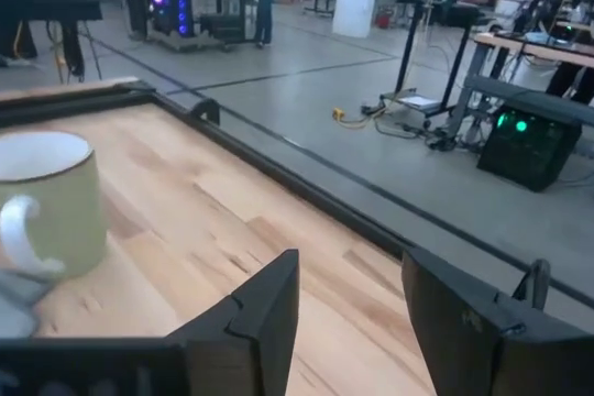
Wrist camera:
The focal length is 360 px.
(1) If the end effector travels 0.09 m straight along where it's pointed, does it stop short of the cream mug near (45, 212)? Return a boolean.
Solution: true
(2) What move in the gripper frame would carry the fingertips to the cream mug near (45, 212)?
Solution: 0.233 m to the left; 0.056 m down; 0.170 m forward
